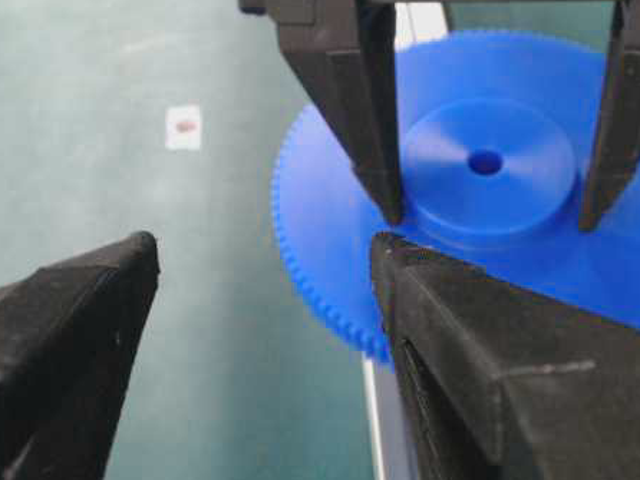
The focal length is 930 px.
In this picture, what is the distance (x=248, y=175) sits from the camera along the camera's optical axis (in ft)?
1.492

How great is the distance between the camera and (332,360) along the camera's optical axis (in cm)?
38.8

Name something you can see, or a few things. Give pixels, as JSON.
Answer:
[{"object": "raised hub", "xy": [488, 164]}]

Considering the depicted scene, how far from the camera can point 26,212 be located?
44.7cm

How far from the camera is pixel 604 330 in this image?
103 mm

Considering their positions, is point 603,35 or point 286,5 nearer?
point 286,5

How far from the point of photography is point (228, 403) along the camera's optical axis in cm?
37.8

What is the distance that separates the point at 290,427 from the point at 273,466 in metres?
0.017

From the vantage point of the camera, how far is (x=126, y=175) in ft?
1.506

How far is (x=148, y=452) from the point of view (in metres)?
0.366

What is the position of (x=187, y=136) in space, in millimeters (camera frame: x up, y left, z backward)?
(53, 68, -473)

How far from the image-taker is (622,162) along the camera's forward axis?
22.7cm

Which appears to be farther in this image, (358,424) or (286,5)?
(358,424)

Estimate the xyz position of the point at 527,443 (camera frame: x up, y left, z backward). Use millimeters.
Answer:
(-19, -19, -87)

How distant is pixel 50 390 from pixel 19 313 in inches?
0.41

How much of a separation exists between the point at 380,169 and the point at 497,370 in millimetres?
155

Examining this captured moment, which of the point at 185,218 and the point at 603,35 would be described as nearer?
the point at 185,218

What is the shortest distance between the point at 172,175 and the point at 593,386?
1.265 ft
